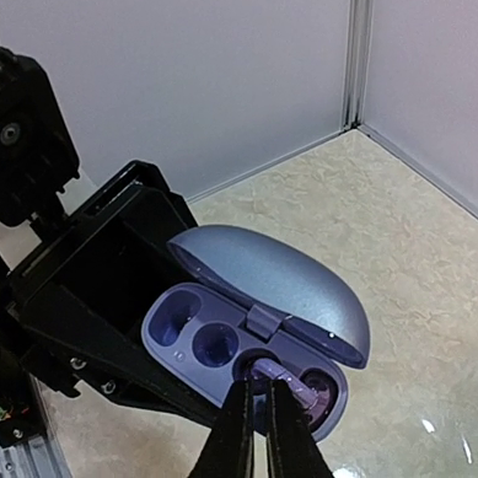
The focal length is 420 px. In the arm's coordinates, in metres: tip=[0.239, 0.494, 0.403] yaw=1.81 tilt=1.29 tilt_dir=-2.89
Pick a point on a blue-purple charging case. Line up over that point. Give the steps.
Blue-purple charging case: pixel (261, 299)
Where the gripper would land: below the picture
Error right in the picture ≈ 0.002 m
Error up in the picture ≈ 0.017 m
Picture right, in the arm's axes = (cos(yaw), sin(yaw)) = (cos(1.81), sin(1.81)) = (-0.237, 0.972)
Picture up, in the arm's axes = (-sin(yaw), cos(yaw)) = (-0.972, -0.237)
Move = error right × picture right + error up × picture up = 0.002 × (-0.237, 0.972) + 0.017 × (-0.972, -0.237) = (-0.017, -0.002) m
Goal = tip + move = (0.239, 0.494) + (-0.017, -0.002) = (0.222, 0.492) m
Length of the move = √((-0.017)² + (-0.002)²) = 0.017 m
Lined up before the move (within 0.02 m)? 0.017 < 0.02, so yes
